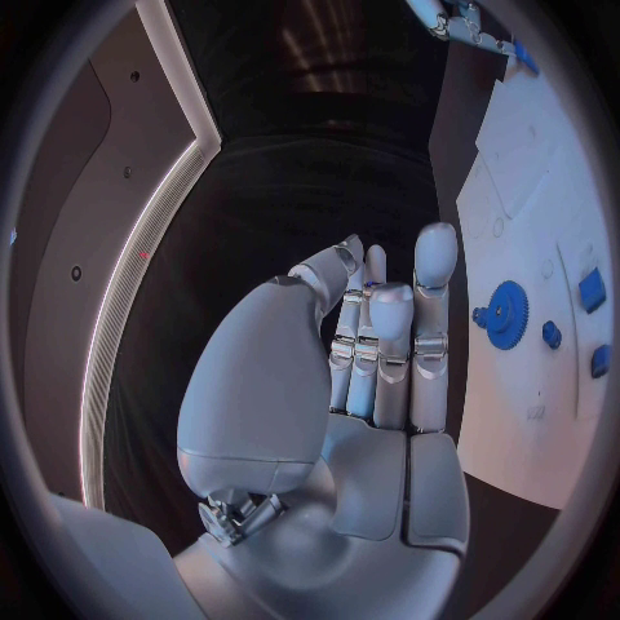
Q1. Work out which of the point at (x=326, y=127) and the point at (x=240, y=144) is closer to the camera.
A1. the point at (x=326, y=127)

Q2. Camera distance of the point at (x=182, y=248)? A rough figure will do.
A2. roughly 927 mm

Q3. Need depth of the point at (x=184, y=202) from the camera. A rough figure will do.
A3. roughly 1163 mm

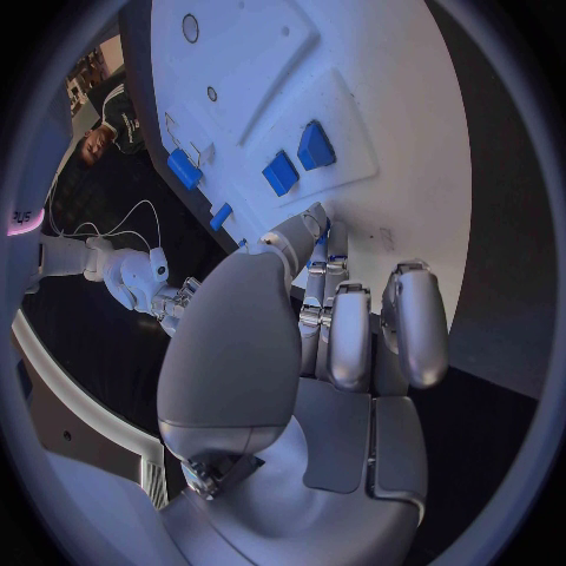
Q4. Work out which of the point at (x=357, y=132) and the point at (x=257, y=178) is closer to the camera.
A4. the point at (x=357, y=132)

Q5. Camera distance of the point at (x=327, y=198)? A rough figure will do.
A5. roughly 122 mm

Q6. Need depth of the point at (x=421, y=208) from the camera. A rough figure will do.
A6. roughly 73 mm

